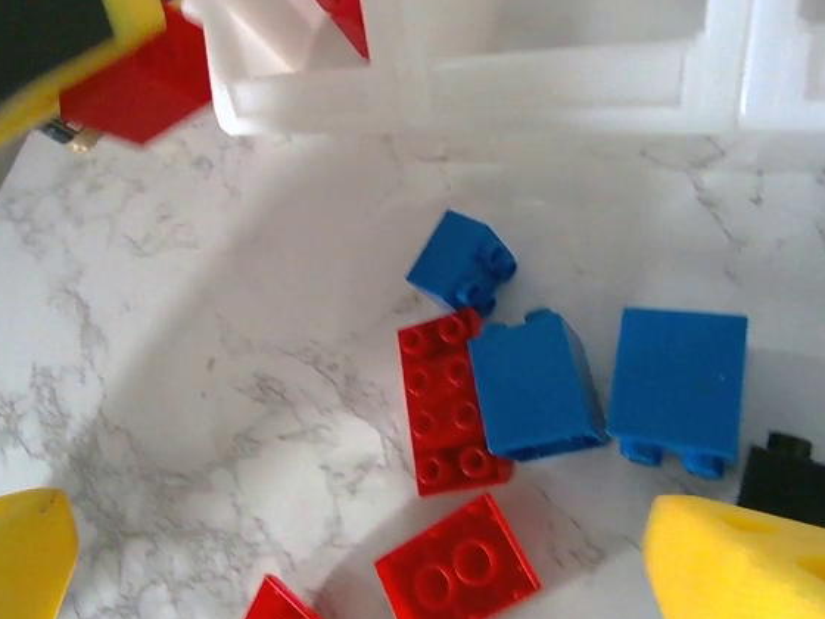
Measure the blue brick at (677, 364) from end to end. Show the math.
Physical size ≈ 3.9 cm
Opposite edges: (671, 451), (682, 313)
Size in the image = √((682 - 671)² + (451 - 313)²) = 138 px
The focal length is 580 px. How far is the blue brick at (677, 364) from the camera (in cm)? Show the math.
Depth = focal length × physical size / size in the image = 580 × 3.9 / 138 = 16.4 cm
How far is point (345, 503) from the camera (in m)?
0.236
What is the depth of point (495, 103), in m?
0.218
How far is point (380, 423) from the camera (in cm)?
24.0
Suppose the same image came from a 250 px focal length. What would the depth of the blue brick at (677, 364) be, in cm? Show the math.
Depth = focal length × physical size / size in the image = 250 × 3.9 / 138 = 7.1 cm
